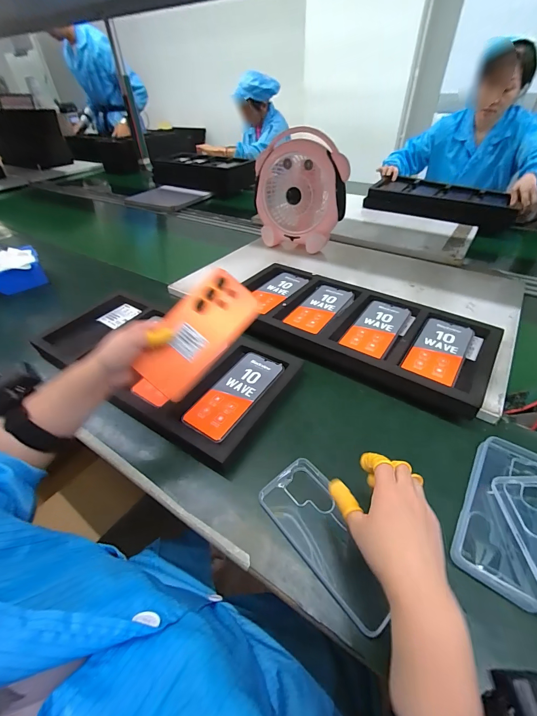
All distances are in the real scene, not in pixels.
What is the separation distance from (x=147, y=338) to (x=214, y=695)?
0.316 m

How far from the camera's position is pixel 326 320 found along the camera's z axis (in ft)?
1.913

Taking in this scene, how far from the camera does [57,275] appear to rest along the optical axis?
2.857 feet

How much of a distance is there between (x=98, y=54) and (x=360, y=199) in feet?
6.457

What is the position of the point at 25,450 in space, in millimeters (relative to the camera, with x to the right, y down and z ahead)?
(-272, 104, 346)

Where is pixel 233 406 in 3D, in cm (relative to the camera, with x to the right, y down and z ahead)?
(-5.3, 7.4, 46.6)

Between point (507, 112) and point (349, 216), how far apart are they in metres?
0.758

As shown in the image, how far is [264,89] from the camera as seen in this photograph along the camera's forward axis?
5.365 ft

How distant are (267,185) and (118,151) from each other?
157.0cm

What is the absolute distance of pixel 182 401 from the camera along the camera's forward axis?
0.481 m

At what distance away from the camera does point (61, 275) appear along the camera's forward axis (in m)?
0.873

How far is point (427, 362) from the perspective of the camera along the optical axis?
1.609 feet

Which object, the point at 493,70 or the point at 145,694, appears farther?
the point at 493,70

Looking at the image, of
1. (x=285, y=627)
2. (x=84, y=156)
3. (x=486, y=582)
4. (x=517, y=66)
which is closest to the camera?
(x=486, y=582)

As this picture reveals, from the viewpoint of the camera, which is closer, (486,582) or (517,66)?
(486,582)

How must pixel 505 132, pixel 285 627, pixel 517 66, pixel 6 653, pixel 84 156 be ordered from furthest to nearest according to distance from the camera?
pixel 84 156 > pixel 505 132 > pixel 517 66 > pixel 285 627 > pixel 6 653

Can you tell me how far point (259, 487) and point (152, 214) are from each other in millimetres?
1222

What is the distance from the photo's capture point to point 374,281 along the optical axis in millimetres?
751

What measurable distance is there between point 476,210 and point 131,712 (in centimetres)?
129.5

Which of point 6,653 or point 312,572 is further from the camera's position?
point 312,572

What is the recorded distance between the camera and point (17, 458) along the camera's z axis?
33.9cm

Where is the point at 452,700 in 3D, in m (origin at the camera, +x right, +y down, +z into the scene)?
(0.113, 0.210, 0.190)

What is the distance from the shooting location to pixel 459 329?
1.801 feet
